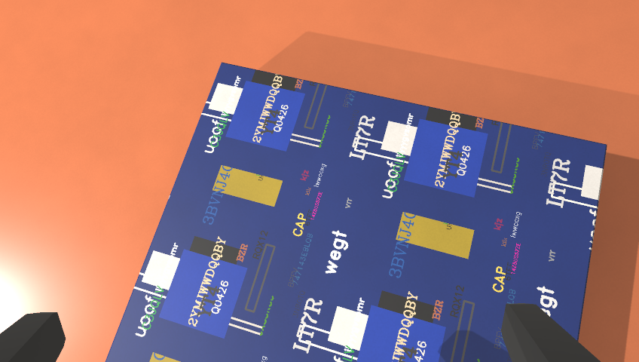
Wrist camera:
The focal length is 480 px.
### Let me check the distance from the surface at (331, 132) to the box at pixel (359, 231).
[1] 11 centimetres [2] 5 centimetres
[2] 5 centimetres

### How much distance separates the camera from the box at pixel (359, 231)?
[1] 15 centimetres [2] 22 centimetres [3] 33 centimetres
[2] 22 centimetres

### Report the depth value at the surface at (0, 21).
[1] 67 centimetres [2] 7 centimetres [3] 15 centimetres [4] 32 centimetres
[4] 32 centimetres

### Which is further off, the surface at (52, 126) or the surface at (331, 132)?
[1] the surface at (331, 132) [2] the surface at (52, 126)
[2] the surface at (52, 126)

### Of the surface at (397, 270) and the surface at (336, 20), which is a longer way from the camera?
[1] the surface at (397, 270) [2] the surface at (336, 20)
[2] the surface at (336, 20)

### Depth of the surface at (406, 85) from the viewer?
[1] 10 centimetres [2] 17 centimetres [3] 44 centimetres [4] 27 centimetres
[4] 27 centimetres

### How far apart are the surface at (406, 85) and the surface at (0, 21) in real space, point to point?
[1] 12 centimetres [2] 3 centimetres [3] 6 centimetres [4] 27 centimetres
[4] 27 centimetres

